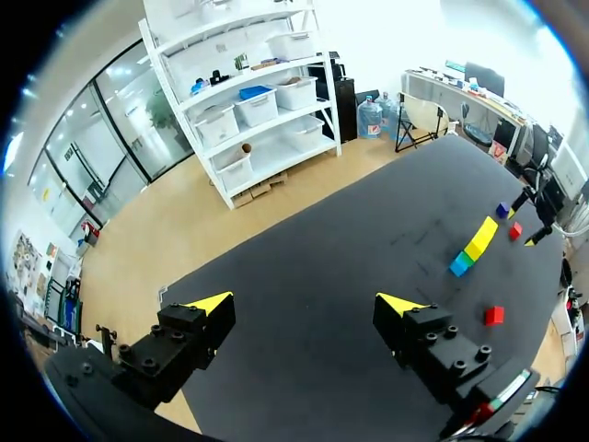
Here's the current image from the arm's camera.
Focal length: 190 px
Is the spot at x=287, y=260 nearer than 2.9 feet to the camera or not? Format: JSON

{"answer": true}

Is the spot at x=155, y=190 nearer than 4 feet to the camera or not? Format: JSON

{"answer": false}

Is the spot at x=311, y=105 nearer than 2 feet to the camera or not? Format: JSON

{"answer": false}

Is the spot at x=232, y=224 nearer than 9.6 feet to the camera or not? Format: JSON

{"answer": true}

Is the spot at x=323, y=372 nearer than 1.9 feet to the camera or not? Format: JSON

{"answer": true}

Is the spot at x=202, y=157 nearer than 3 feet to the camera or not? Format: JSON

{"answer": false}

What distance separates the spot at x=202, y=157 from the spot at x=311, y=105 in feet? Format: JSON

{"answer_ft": 3.0}

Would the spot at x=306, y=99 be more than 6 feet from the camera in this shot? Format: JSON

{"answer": false}

